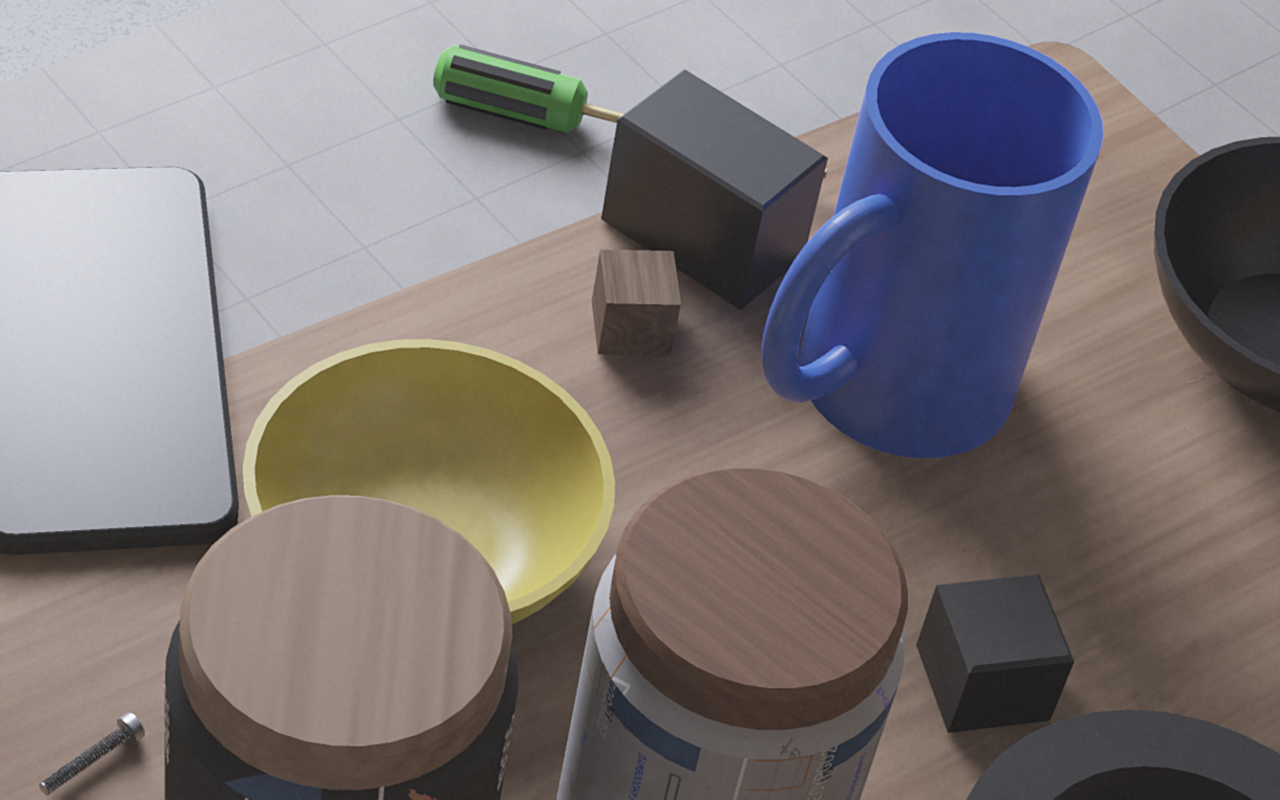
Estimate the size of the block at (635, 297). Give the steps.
Real size ≈ 3.1 cm
Endpoints: (634, 354), (637, 250)
Size in the image = √((637 − 634)² + (354 − 250)²) = 104 px
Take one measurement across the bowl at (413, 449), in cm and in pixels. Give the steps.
Real size ≈ 9.8 cm
Endpoints: (277, 393), (606, 529)
Size in the image = √((606 − 277)² + (529 − 393)²) = 356 px
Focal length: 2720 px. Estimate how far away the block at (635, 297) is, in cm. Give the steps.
Distance = focal length × real size ÷ size in the image = 2720 × 3.1 ÷ 104 = 81.1 cm
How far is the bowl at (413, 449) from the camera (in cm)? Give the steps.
Distance = focal length × real size ÷ size in the image = 2720 × 9.8 ÷ 356 = 74.9 cm
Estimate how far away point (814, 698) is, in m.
0.594
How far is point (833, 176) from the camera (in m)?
0.872
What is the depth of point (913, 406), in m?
0.778
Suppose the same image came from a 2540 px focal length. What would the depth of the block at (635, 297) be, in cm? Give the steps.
Distance = focal length × real size ÷ size in the image = 2540 × 3.1 ÷ 104 = 75.7 cm
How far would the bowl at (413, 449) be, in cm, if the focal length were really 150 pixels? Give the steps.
Distance = focal length × real size ÷ size in the image = 150 × 9.8 ÷ 356 = 4.1 cm
